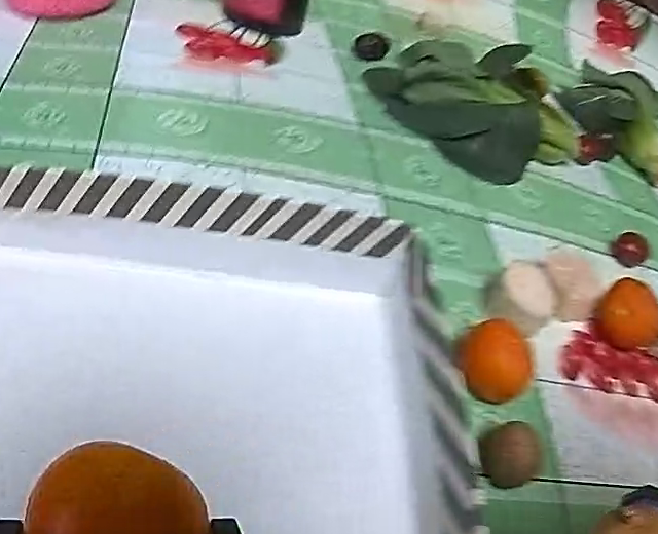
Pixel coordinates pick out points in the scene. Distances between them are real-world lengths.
point (x=278, y=184) to point (x=173, y=30) dist:
16.0 cm
Euclidean point (x=45, y=136)–point (x=35, y=317):
11.4 cm
distance from camera to point (x=59, y=31):
35.1 cm
farther from lens, point (x=173, y=30) or point (x=458, y=296):
point (x=173, y=30)
nearer of point (x=35, y=317) and point (x=45, y=136):
point (x=35, y=317)
